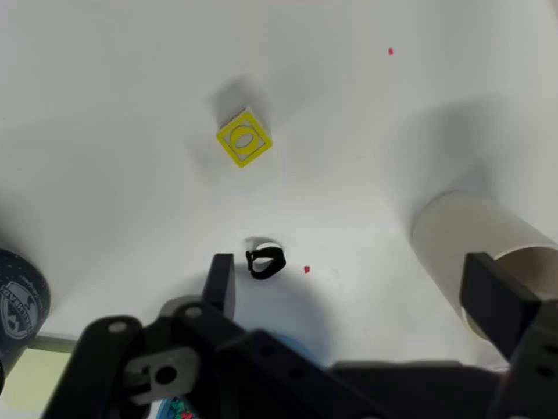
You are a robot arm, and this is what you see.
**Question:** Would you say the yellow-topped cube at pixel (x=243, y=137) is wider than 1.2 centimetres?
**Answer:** yes

